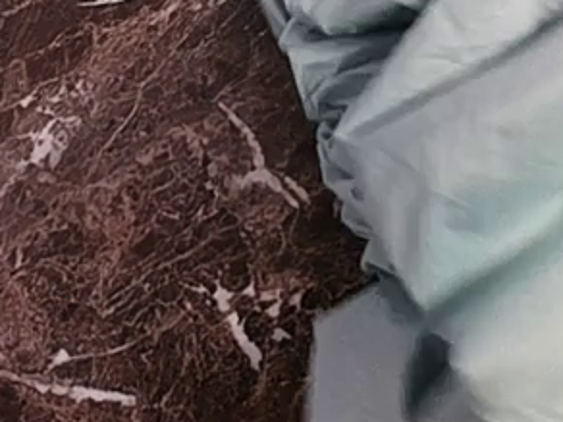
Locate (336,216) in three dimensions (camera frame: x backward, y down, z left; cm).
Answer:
(-28.2, 0.2, -2.3)

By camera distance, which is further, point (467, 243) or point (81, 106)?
point (81, 106)

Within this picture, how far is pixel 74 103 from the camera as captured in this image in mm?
337

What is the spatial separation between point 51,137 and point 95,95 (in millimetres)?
32

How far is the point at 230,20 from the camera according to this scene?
339 mm

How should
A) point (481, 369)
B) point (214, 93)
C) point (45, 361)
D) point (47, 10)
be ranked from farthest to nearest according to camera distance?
point (47, 10)
point (214, 93)
point (45, 361)
point (481, 369)

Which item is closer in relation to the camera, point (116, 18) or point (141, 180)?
point (141, 180)

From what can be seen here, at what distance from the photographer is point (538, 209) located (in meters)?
0.15

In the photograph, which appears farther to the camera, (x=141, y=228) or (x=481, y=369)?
(x=141, y=228)

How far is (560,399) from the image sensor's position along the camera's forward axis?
0.15 m

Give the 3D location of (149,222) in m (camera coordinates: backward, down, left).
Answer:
(-0.298, 0.006, 0.060)

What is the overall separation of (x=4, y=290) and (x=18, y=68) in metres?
0.13

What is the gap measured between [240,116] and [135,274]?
89 mm

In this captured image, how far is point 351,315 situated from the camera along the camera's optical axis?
260mm

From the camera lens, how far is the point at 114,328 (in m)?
0.28

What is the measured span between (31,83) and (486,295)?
285 millimetres

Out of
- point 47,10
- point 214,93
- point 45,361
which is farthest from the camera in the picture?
point 47,10

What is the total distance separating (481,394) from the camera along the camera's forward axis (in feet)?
0.52

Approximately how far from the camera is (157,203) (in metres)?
0.30

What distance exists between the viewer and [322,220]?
28.2 centimetres

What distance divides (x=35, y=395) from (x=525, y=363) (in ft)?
0.70

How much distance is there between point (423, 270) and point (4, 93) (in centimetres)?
28.0

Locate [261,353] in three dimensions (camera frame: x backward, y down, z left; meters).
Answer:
(-0.264, 0.058, 0.009)
